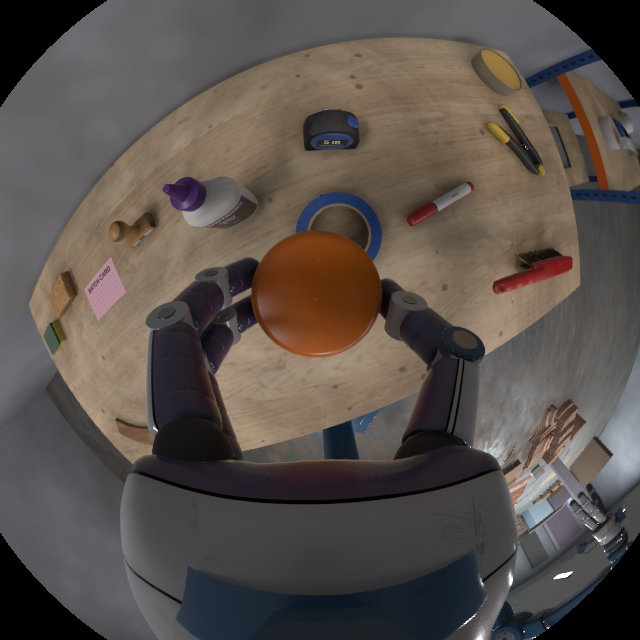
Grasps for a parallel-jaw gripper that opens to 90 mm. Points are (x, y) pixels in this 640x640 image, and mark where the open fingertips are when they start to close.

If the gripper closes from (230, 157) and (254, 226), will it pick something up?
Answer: No

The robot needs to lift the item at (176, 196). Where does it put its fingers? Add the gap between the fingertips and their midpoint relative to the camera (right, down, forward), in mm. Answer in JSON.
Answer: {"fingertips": [[180, 225], [203, 166]], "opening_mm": 53, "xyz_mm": [-105, -102, 150]}

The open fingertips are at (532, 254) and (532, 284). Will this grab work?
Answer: Yes

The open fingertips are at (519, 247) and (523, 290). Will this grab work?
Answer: No

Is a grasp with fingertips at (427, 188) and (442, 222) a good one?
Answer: Yes

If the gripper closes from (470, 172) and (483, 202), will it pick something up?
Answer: No

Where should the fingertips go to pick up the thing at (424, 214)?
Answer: [[434, 191], [446, 213]]

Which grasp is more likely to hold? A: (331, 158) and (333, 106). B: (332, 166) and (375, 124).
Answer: A

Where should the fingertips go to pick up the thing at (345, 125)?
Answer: [[326, 107], [335, 155]]

